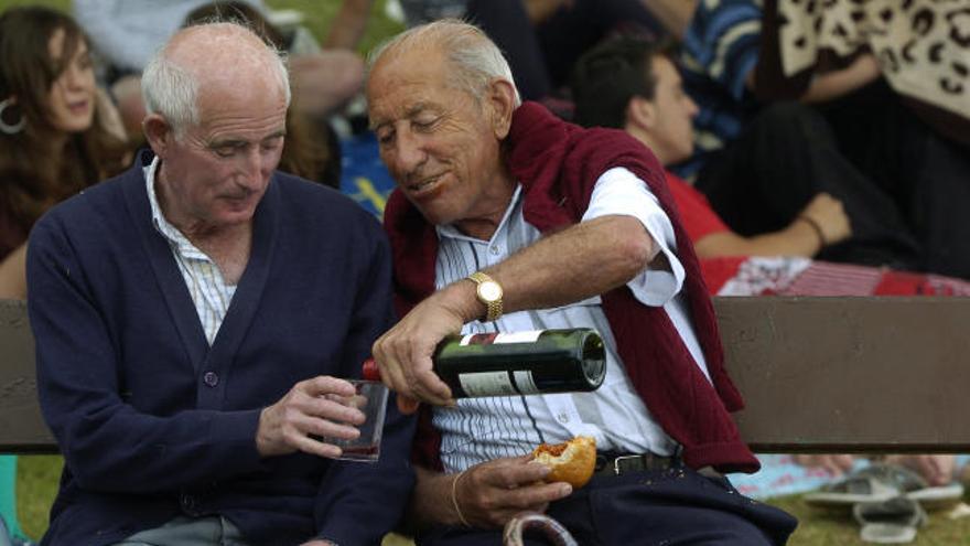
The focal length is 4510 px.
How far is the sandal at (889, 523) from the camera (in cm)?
1395.3
